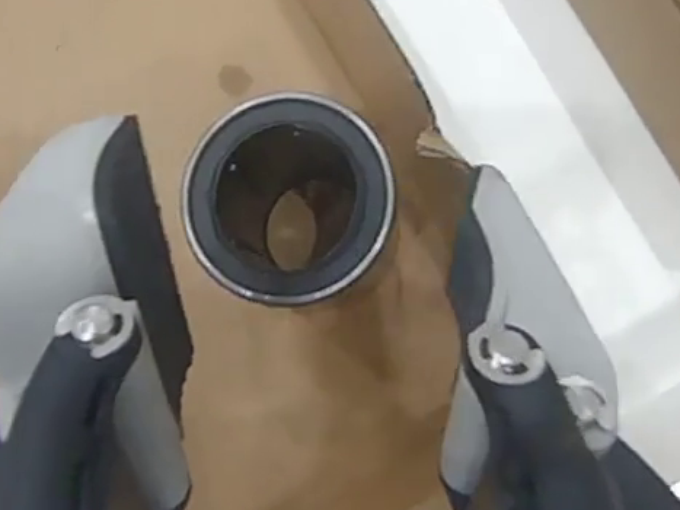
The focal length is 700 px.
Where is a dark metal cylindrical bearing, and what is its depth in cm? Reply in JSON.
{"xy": [259, 177], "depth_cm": 19.3}
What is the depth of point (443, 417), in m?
0.213
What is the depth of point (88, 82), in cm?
25.1
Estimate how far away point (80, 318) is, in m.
0.097
